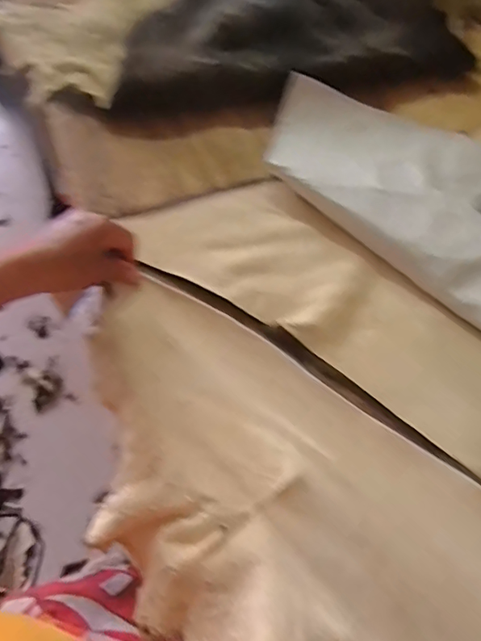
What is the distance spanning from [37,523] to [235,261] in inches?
38.70

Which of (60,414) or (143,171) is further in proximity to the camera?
(60,414)

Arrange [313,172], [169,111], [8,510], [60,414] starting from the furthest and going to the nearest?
1. [60,414]
2. [8,510]
3. [169,111]
4. [313,172]

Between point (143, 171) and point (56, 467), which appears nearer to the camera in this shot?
point (143, 171)

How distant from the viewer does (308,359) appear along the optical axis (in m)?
0.427

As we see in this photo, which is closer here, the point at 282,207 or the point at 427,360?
the point at 427,360

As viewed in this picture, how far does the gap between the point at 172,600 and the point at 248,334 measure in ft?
0.710

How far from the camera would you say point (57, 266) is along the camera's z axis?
38.6 cm

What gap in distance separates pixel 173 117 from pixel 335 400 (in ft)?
1.261

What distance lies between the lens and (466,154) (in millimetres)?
560

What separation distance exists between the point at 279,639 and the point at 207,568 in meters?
0.066

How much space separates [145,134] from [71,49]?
147mm

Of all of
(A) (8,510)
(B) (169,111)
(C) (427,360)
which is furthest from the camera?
(A) (8,510)

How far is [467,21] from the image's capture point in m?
0.695

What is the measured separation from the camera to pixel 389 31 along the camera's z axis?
0.581 m

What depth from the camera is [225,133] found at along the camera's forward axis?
0.565 metres

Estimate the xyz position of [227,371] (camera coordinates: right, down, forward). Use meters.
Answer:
(-0.011, 0.045, 0.415)

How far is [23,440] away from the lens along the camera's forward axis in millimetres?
1206

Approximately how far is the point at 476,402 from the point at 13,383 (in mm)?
1197

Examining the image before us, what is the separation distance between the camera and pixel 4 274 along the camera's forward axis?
0.361m

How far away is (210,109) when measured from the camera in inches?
22.24

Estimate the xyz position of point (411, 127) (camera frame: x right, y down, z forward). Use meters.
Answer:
(0.213, -0.239, 0.575)

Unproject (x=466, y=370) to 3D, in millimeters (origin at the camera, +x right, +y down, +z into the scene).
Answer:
(206, 46, 430)
